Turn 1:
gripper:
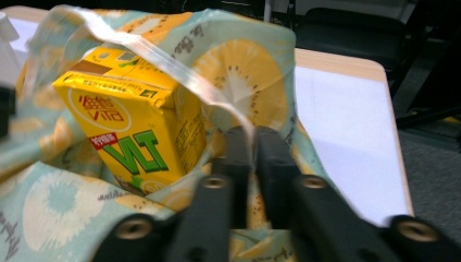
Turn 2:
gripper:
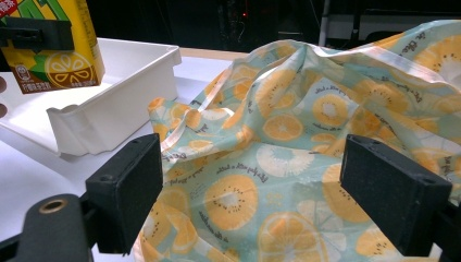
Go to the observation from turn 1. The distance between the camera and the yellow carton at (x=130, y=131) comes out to 12.7 cm.
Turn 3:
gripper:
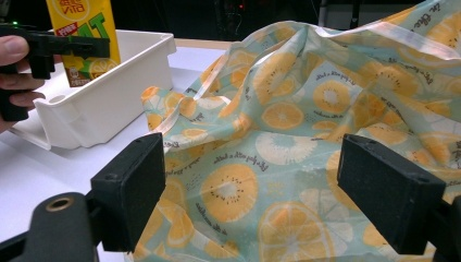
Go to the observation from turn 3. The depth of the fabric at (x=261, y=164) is 17.7 cm.
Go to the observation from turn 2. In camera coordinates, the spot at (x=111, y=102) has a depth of 28.1 cm.
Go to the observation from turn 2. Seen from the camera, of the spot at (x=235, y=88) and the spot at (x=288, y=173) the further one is the spot at (x=235, y=88).
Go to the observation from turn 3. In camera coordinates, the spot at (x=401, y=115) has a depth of 19.7 cm.
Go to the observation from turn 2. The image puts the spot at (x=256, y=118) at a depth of 21.2 cm.
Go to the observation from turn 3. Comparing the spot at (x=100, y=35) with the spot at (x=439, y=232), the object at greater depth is the spot at (x=100, y=35).
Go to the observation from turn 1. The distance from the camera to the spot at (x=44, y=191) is 13.2 cm.
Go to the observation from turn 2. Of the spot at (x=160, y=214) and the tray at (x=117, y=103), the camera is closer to the spot at (x=160, y=214).
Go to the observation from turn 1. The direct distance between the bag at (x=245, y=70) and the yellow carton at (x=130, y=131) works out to 7.0 cm.
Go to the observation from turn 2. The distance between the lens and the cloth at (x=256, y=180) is 18.6 cm.
